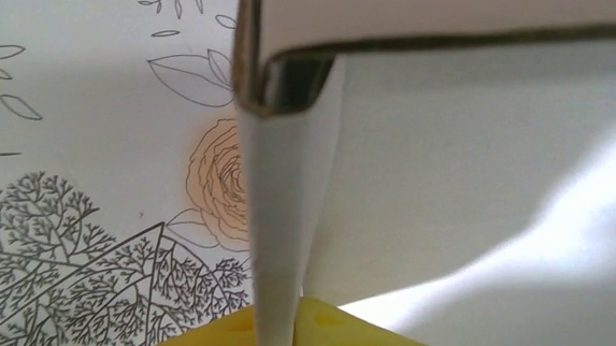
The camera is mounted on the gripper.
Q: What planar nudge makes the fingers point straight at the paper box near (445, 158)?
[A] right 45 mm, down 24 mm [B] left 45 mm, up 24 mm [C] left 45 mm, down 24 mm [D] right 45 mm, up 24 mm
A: D
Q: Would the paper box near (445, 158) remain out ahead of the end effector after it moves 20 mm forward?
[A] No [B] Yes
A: B
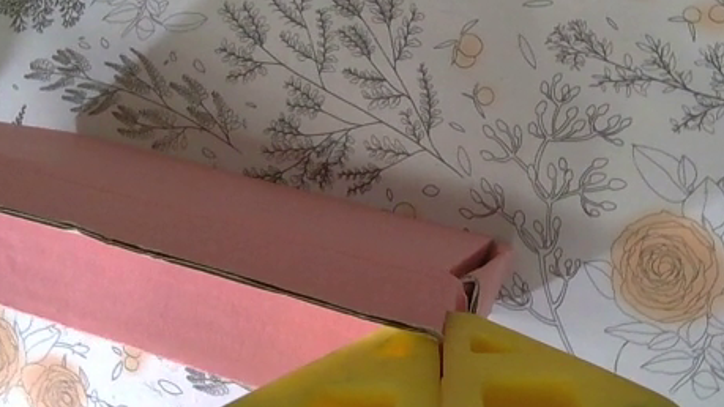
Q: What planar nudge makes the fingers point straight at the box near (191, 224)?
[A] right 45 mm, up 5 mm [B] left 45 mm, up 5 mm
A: B
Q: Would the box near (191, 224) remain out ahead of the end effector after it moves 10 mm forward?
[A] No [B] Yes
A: B
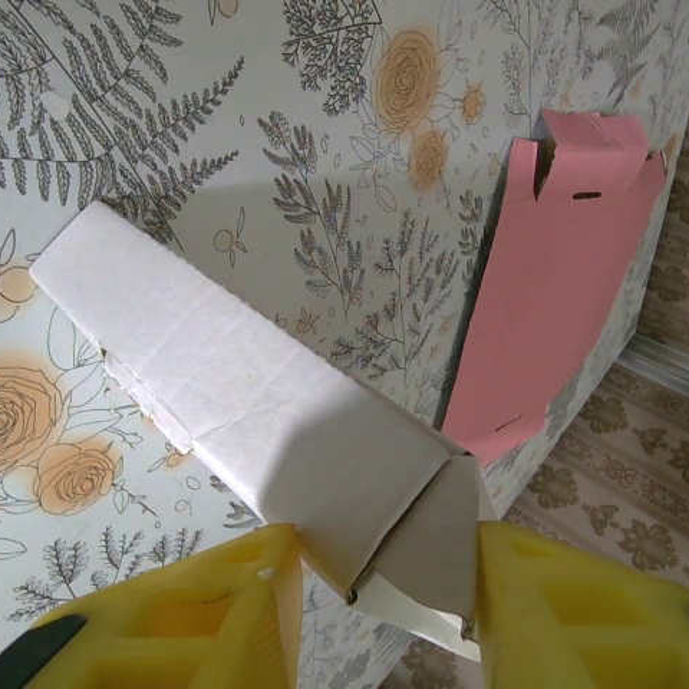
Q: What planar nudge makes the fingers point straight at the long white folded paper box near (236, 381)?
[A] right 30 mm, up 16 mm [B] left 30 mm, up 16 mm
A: B
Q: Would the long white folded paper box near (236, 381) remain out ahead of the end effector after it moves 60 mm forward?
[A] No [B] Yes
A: A
